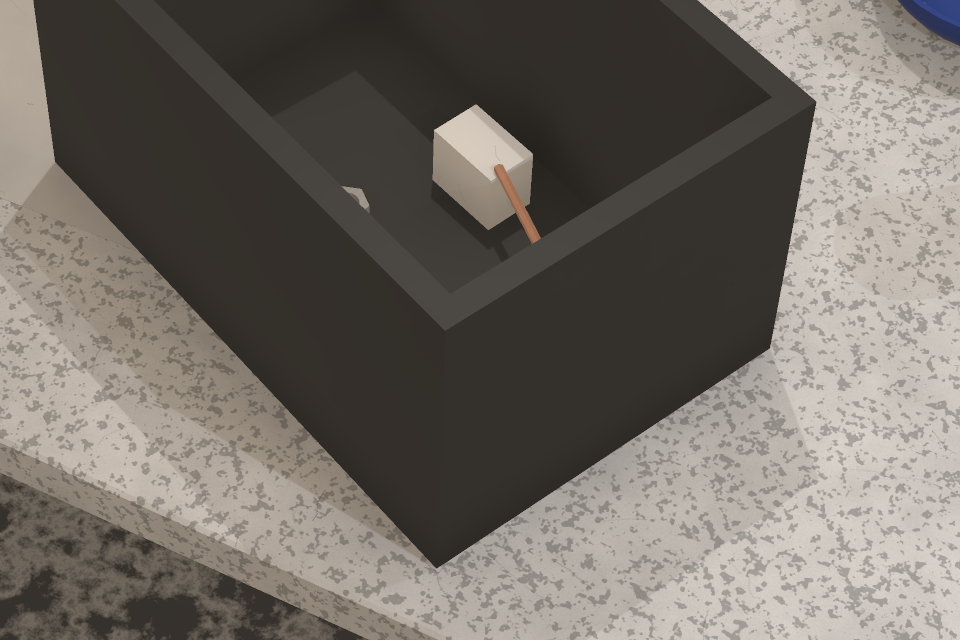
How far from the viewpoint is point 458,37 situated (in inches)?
53.36

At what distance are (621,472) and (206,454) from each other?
188 millimetres

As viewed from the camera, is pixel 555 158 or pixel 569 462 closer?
pixel 569 462

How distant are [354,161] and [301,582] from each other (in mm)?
240

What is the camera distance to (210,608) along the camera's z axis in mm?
2149

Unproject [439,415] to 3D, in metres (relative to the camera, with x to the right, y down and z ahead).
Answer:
(-0.016, 0.039, 1.119)

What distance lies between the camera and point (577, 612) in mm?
1196

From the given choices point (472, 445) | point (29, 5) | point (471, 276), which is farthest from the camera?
point (29, 5)

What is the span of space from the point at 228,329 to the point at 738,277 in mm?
237

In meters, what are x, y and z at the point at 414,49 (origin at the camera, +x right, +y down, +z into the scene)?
(-0.033, -0.137, 1.397)

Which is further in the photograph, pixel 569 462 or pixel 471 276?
pixel 471 276

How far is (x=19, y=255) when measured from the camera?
130.9 centimetres

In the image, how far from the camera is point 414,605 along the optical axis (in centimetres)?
119.5

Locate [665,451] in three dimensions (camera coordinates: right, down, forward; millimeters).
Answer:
(84, 60, 1250)

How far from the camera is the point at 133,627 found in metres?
2.136

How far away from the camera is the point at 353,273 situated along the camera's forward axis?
1118 mm

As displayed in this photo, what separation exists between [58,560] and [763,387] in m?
1.023

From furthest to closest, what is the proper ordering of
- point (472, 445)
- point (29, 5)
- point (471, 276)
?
point (29, 5)
point (471, 276)
point (472, 445)

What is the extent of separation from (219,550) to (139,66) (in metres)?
0.217

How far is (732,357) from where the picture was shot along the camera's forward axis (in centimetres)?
126.8

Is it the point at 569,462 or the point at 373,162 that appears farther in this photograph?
the point at 373,162

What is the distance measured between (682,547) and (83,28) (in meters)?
0.353

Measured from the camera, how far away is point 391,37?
1.401 m
